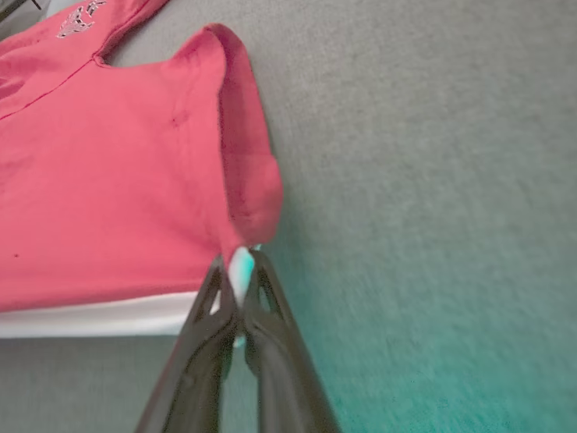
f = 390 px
between the spot at pixel (53, 422) and the leg hem near (242, 265) which is further from camera
Format: JSON
Answer: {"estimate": "spot at pixel (53, 422)"}
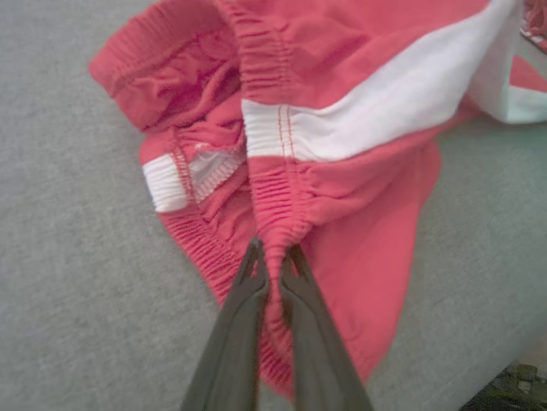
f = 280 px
between the spot at pixel (524, 309) and the waistband near (276, 214) which is further from camera
Format: JSON
Answer: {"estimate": "spot at pixel (524, 309)"}
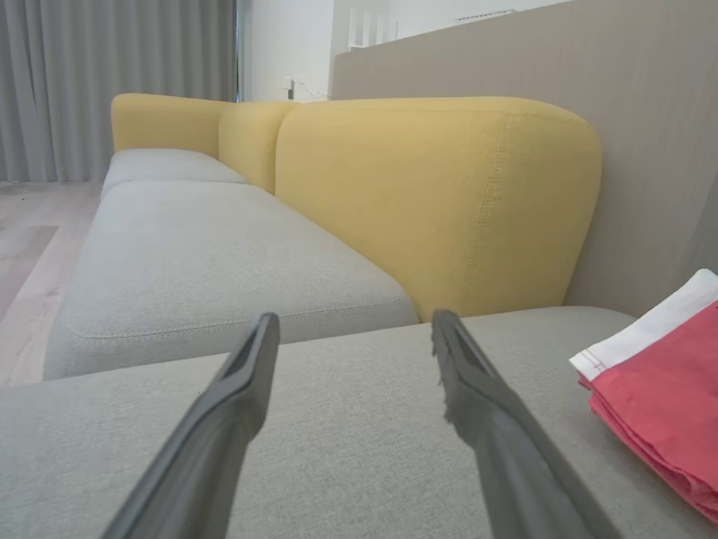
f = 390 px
between the garment near (701, 416) and the spot at pixel (290, 36) which is further from camera
Format: JSON
Answer: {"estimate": "spot at pixel (290, 36)"}
